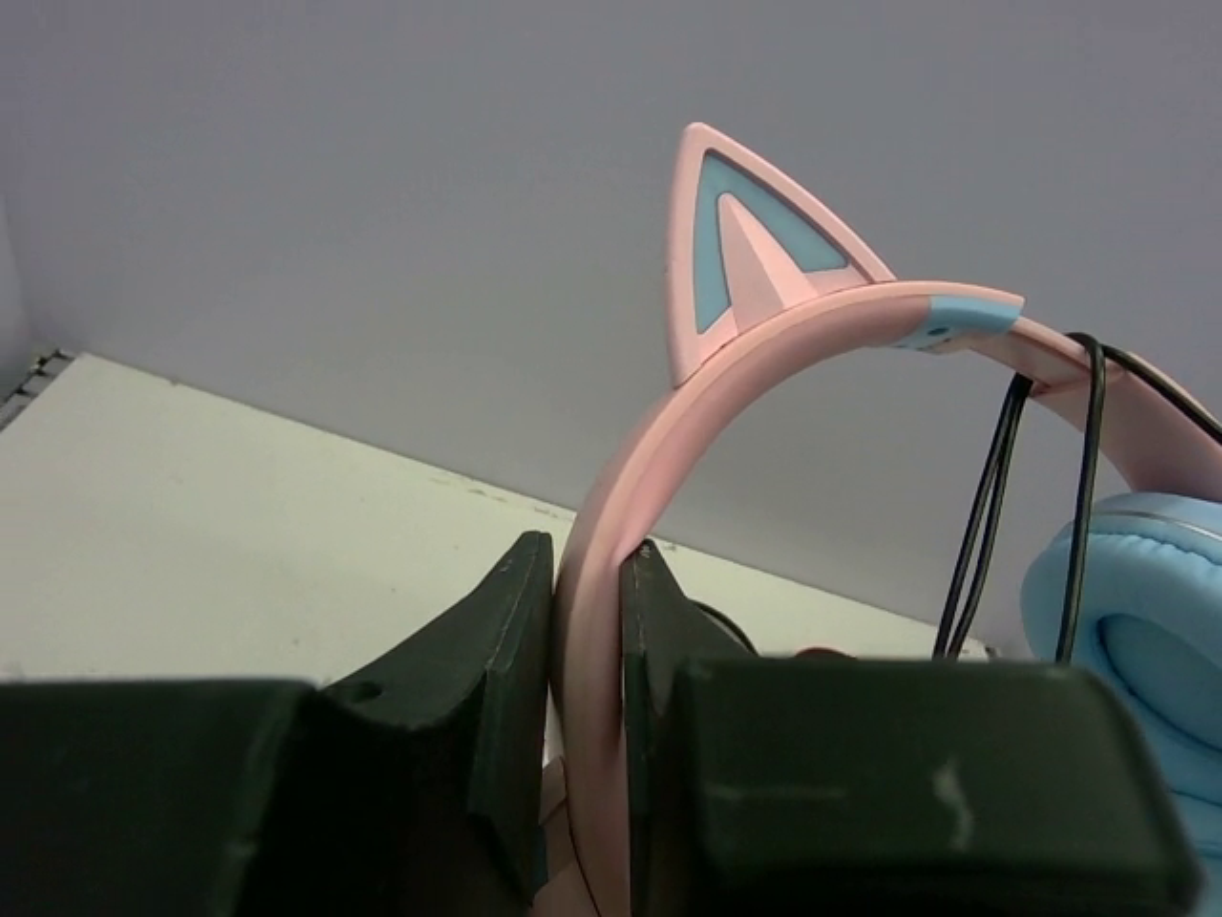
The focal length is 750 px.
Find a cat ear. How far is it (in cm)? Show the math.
Location: (757, 247)
Edges: (687, 131), (775, 311)
Size in pixels = √((775 − 687)² + (311 − 131)²) = 200 px
True size ≈ 3.9 cm
Depth = focal length × true size ÷ size in pixels = 750 × 3.9 ÷ 200 = 14.6 cm
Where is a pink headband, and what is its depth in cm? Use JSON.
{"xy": [783, 287], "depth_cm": 14.6}
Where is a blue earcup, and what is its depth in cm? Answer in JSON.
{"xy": [1152, 597], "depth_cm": 16.3}
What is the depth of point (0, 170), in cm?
61.9
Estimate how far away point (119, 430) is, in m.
0.695
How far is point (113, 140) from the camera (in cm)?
59.5
